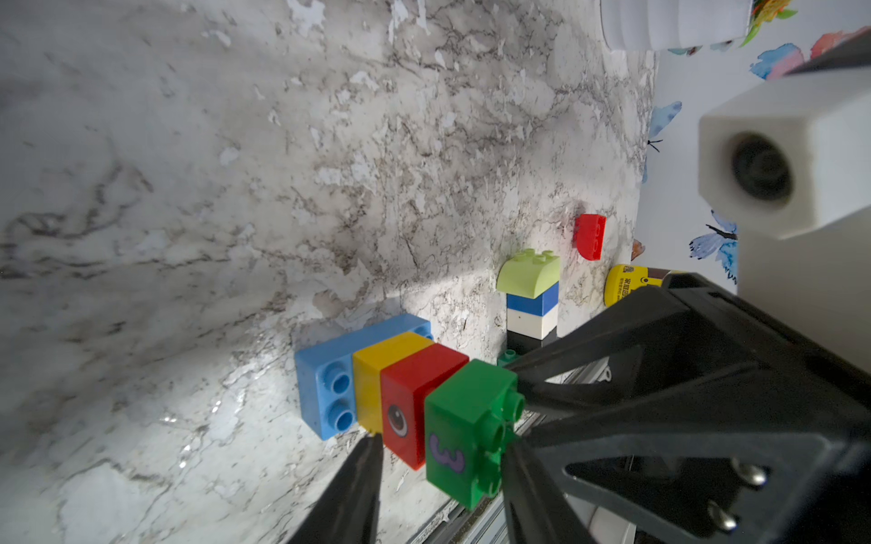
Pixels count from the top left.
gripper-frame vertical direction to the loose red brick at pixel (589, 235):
Down
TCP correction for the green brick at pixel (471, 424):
Right by 9 mm and up by 11 mm
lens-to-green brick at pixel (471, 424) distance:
90 mm
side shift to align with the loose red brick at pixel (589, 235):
Right by 168 mm
